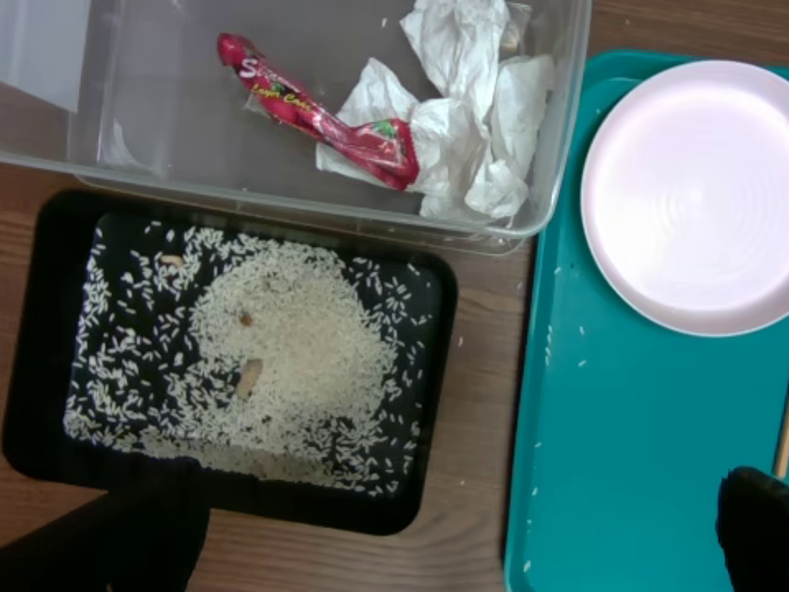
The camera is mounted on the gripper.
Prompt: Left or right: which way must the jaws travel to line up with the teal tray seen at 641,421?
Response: right

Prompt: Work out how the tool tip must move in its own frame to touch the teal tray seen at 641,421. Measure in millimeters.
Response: 126 mm to the right, 177 mm down, 237 mm forward

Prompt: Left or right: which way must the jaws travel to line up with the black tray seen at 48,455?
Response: left

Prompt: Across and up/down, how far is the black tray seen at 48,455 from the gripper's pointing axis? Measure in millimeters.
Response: 292 mm to the left, 190 mm down

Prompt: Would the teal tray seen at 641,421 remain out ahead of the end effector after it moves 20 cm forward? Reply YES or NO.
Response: YES

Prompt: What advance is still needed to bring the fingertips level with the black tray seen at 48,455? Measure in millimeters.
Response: approx. 213 mm

